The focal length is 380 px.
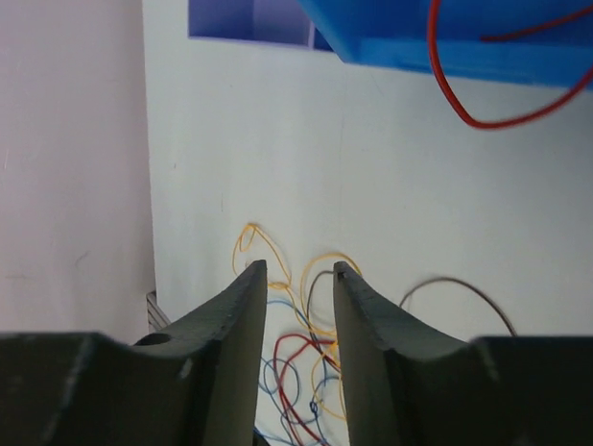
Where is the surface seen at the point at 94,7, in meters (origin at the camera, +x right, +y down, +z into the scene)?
(-0.303, -0.324, 0.562)

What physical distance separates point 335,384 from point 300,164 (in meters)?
0.227

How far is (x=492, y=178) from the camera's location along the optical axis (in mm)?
231

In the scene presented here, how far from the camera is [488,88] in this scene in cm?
22.3

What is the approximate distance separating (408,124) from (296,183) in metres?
0.137

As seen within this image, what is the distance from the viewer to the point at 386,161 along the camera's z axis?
289 millimetres

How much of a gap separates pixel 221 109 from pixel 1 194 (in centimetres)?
39.5

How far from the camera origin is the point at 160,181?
635 millimetres

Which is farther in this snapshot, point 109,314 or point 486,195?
point 109,314

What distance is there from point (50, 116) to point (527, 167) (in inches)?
25.38

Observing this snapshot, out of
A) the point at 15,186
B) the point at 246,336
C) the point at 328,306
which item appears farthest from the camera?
the point at 15,186

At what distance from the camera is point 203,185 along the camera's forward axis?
52.0cm

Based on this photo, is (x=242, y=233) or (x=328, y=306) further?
(x=242, y=233)

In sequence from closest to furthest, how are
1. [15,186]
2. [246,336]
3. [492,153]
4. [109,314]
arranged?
[246,336]
[492,153]
[15,186]
[109,314]

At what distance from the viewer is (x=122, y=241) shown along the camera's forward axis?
0.735m

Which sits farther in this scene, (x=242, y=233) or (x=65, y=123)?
(x=65, y=123)

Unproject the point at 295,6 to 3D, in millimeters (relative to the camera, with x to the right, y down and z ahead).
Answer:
(-1, -189, 326)

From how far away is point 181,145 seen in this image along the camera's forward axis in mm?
549

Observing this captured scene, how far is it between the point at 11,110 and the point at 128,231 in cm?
27.3

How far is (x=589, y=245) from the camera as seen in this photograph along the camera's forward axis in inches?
7.84

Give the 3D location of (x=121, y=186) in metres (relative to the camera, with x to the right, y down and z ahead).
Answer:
(-0.322, -0.066, 0.692)

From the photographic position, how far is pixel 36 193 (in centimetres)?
60.8

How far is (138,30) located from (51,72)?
15.0 centimetres
